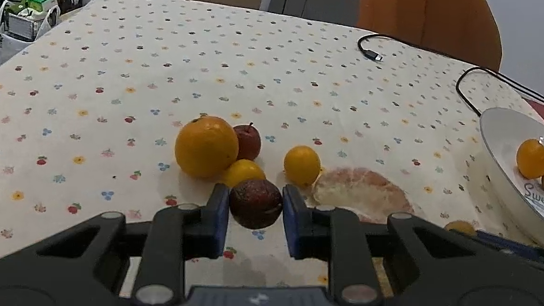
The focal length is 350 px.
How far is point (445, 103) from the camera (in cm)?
37.8
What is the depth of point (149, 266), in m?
0.07
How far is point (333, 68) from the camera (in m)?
0.38
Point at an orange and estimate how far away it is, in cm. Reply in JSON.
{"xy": [205, 142], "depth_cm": 19.7}
